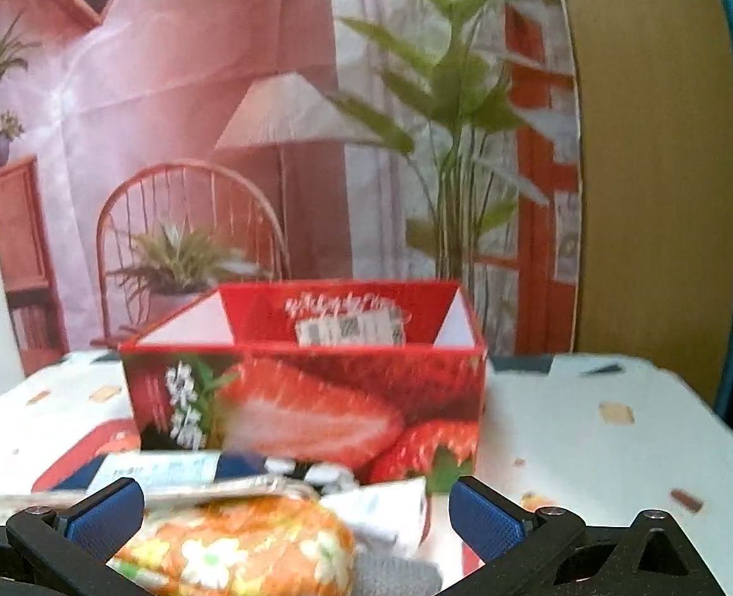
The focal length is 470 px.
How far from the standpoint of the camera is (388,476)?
0.376 m

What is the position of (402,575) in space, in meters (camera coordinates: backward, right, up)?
(-0.234, 0.025, -0.153)

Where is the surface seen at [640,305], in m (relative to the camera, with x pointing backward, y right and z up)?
(-0.732, 0.483, 0.005)

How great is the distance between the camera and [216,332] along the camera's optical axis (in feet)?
1.879

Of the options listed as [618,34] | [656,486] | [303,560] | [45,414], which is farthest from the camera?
[618,34]

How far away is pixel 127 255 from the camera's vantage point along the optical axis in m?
0.872

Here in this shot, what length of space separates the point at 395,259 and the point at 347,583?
0.657 m

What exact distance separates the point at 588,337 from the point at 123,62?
1.014m

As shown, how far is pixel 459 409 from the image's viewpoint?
353mm

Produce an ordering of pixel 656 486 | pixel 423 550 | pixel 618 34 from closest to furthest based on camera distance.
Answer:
pixel 423 550, pixel 656 486, pixel 618 34

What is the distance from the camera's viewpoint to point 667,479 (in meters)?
0.362

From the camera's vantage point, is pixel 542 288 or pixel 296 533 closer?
pixel 296 533

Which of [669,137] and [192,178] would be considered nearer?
[669,137]

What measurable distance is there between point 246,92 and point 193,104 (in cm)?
10.5

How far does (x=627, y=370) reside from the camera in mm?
616

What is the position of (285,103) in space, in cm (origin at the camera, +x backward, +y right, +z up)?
(-76.6, -12.8, 34.0)

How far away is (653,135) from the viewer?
66.3cm

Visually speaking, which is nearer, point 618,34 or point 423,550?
point 423,550

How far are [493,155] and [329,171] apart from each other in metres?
0.276

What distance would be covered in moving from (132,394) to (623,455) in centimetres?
48.8

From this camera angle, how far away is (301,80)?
75.2cm

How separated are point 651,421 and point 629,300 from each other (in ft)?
1.067

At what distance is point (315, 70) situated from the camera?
745mm
